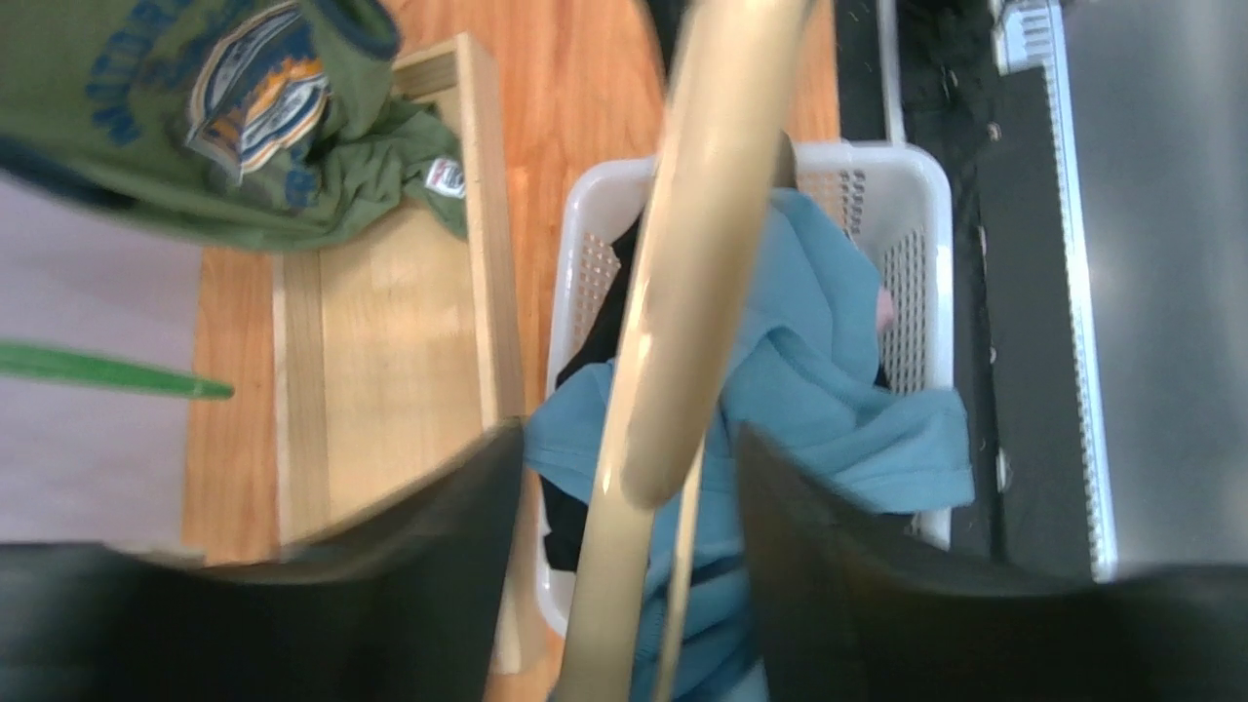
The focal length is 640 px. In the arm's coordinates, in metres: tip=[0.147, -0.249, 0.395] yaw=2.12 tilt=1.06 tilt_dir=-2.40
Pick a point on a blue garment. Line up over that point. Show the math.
Blue garment: pixel (877, 442)
Where the gripper would land: (784, 452)
Gap right in the picture ≈ 0.064 m
Gap up in the picture ≈ 0.005 m
Picture right, in the arm's axes = (cos(yaw), sin(yaw)) = (cos(2.12), sin(2.12)) = (-0.522, 0.853)
Picture up, in the arm's axes = (-sin(yaw), cos(yaw)) = (-0.853, -0.522)
Move = gap right × picture right + gap up × picture up = 0.064 × (-0.522, 0.853) + 0.005 × (-0.853, -0.522) = (-0.038, 0.052) m
Goal = tip + move = (0.147, -0.249) + (-0.038, 0.052) = (0.109, -0.197) m
Distance to move = √((-0.038)² + 0.052²) = 0.064 m
Lined up before moving (within 0.02 m)? 0.064 ≥ 0.02, so no
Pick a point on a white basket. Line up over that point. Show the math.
White basket: pixel (877, 183)
Where the gripper would land: (784, 452)
Gap right in the picture ≈ 0.076 m
Gap up in the picture ≈ 0.183 m
Picture right, in the arm's axes = (cos(yaw), sin(yaw)) = (cos(2.12), sin(2.12)) = (-0.522, 0.853)
Picture up, in the arm's axes = (-sin(yaw), cos(yaw)) = (-0.853, -0.522)
Move = gap right × picture right + gap up × picture up = 0.076 × (-0.522, 0.853) + 0.183 × (-0.853, -0.522) = (-0.196, -0.031) m
Goal = tip + move = (0.147, -0.249) + (-0.196, -0.031) = (-0.049, -0.280) m
Distance to move = √((-0.196)² + (-0.031)²) = 0.198 m
Lined up before moving (within 0.02 m)? 0.198 ≥ 0.02, so no
